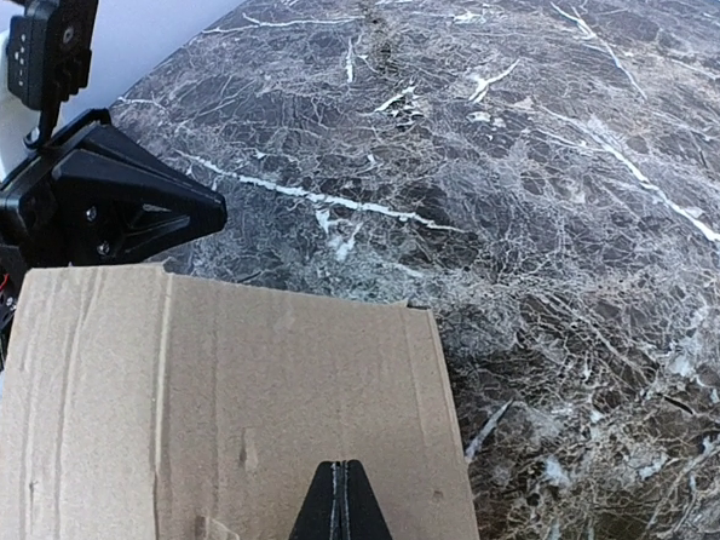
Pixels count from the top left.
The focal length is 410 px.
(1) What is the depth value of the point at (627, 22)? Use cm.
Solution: It's about 28.9 centimeters away.
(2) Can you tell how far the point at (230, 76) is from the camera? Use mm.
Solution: The point at (230, 76) sits about 405 millimeters away.
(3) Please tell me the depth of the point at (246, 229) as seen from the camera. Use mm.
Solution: About 272 millimeters from the camera.
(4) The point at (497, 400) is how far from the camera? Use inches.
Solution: About 6.9 inches from the camera.
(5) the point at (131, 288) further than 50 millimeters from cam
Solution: Yes
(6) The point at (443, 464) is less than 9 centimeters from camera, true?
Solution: No
